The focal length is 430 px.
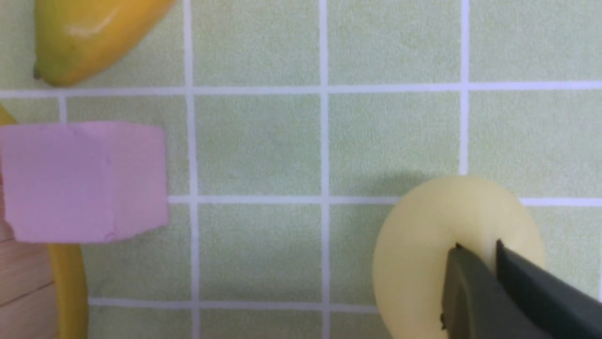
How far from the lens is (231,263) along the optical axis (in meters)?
0.16

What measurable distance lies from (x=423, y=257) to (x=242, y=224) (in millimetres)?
68

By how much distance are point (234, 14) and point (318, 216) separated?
78 mm

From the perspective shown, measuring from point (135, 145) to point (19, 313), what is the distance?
59 mm

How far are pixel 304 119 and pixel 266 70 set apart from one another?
0.02m

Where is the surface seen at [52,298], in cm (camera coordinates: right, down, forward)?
(-8.3, 3.9, 13.9)

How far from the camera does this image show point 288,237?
156mm

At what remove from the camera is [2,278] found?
0.400 ft

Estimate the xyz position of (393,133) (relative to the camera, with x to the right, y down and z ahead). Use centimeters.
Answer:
(2.9, -1.5, 15.0)

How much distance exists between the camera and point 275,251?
15.6 centimetres

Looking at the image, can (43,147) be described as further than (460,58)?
No

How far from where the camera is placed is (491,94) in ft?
0.48

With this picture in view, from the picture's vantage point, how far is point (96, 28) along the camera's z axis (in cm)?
12.7

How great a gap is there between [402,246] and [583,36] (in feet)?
0.32

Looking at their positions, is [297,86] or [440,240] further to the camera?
[297,86]

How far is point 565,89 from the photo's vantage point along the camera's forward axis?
14.5 centimetres

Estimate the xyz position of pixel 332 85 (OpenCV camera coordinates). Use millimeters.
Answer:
(8, -32, 151)

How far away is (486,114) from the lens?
0.482 feet

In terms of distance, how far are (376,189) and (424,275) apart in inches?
1.64

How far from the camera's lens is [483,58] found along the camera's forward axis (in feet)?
0.48
